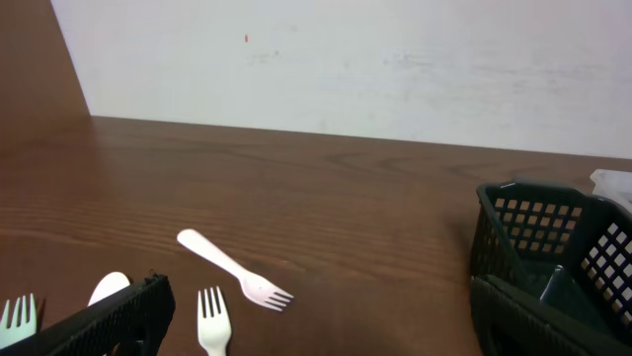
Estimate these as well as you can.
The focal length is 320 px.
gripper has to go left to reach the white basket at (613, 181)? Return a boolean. False
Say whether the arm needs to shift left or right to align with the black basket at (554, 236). Right
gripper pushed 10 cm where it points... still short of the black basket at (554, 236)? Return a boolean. True
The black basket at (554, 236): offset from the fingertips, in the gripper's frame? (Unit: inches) 9.6 in right; 5.0 in down; 7.8 in forward
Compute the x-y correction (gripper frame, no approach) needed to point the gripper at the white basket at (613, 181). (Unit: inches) 12.7 in right; 3.3 in down
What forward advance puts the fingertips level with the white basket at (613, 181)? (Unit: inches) Approximately 9.5 in
